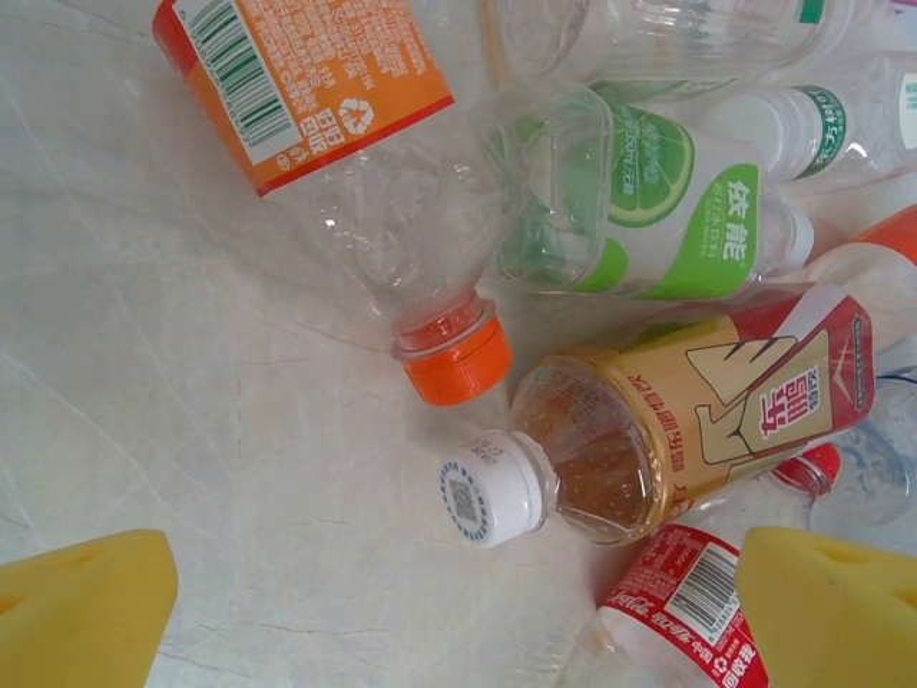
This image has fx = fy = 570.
Is the lateral offset of the white cap at (489,483) from the gripper's approach axis more than 5 centimetres?
(1) No (2) Yes
1
To land on the white cap at (489,483), should the orange cap at (456,373) move up or down on screen?
(1) down (2) up
1
